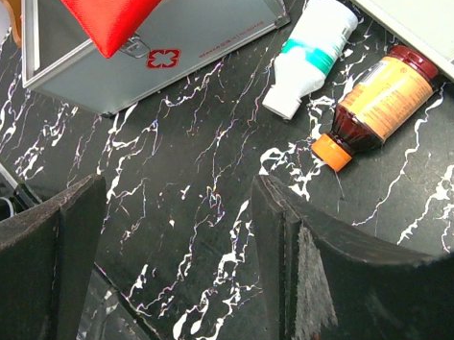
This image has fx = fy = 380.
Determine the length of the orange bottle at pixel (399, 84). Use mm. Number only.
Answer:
99
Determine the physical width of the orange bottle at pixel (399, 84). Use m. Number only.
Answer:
0.041
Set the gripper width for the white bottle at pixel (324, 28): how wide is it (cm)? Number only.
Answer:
4.2
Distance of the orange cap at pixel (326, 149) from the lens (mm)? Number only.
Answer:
285
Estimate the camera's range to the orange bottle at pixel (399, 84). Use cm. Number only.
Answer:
26.1
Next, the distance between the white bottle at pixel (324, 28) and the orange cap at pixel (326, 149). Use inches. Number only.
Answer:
3.9
